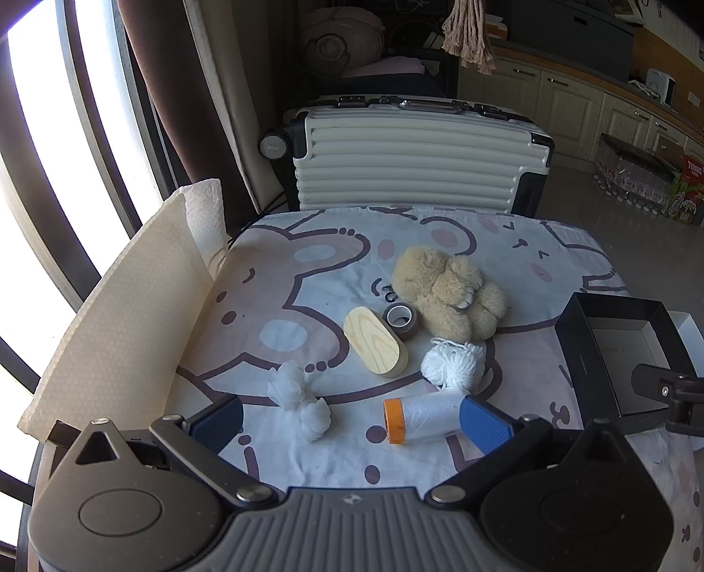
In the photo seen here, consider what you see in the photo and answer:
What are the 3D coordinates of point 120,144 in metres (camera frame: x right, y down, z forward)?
(-0.369, -0.284, 0.371)

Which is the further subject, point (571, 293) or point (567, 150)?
point (567, 150)

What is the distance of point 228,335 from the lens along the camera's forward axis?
16.66 inches

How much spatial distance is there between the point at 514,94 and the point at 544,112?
6.53 inches

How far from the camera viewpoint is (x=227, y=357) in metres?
0.402

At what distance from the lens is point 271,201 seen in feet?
2.012

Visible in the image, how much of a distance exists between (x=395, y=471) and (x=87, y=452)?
281 millimetres

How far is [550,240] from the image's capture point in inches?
20.59

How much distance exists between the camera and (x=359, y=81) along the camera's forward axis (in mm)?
587

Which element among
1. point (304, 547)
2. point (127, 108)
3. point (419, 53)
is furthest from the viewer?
point (419, 53)

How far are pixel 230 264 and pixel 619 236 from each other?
1214 mm

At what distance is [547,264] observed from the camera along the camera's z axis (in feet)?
1.581

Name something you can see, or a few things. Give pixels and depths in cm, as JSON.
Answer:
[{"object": "white yarn ball", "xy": [453, 365], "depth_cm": 32.5}, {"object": "knotted white bag", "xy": [299, 398], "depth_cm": 31.2}, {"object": "paper towel sheet", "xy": [132, 317], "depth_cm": 32.5}, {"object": "tan plush toy", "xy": [449, 292], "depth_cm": 36.2}, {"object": "wooden oval box", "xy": [375, 347], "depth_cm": 35.9}, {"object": "brown tape roll", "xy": [401, 320], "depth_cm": 39.0}]

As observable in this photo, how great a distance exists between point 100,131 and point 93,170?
6.0cm

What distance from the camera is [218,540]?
0.046 metres

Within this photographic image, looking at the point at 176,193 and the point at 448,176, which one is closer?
the point at 176,193

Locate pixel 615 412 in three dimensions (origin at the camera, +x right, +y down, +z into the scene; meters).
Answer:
(0.268, 0.092, 0.246)

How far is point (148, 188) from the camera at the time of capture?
478 mm
